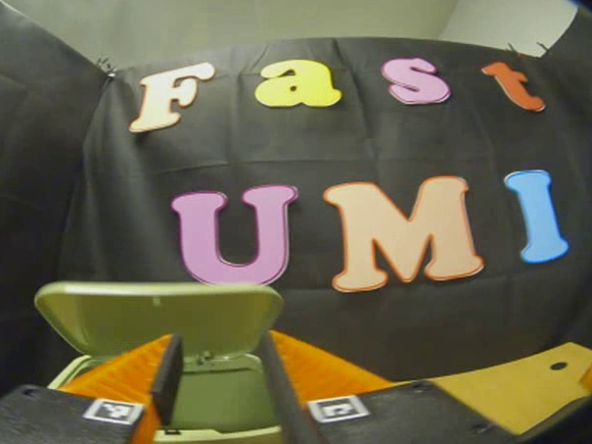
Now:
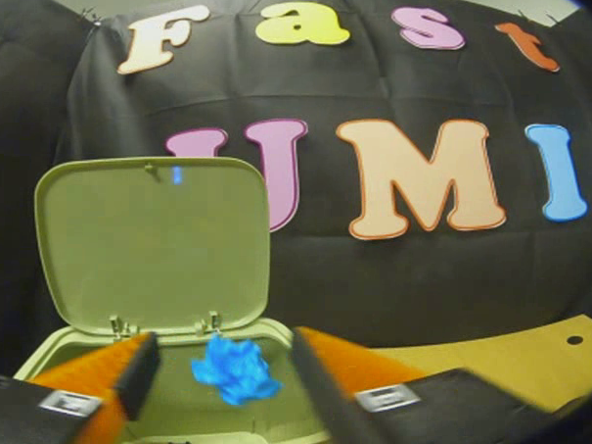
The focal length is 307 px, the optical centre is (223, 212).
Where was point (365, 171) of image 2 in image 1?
[348, 231]
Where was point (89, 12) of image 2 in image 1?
[104, 62]
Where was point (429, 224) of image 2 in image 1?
[407, 277]
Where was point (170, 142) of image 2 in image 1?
[176, 203]
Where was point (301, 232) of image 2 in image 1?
[290, 286]
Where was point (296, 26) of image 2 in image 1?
[292, 88]
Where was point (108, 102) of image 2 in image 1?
[120, 159]
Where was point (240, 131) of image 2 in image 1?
[238, 195]
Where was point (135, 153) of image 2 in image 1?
[144, 212]
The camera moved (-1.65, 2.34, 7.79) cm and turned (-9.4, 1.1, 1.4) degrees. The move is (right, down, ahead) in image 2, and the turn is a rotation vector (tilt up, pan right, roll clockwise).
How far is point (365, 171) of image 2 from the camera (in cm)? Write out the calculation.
In image 1: (348, 231)
Lens distortion: too large to triangulate
Estimated depth ≈ 54.2 cm
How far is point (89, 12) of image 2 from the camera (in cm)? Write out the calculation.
In image 1: (104, 62)
Lens distortion: too large to triangulate
Estimated depth ≈ 86.2 cm
